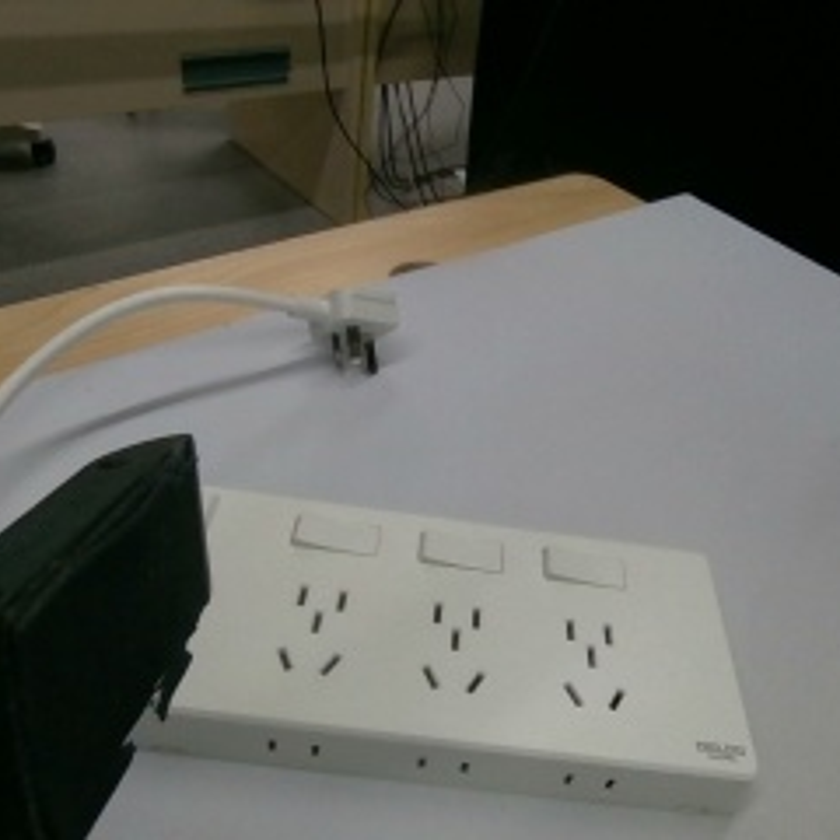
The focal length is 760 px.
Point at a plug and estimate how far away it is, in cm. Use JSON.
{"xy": [358, 320], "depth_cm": 35.7}
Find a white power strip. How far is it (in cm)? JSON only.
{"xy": [439, 652], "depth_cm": 23.6}
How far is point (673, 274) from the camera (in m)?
0.50
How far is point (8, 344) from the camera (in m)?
0.39
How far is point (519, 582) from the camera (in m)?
0.26
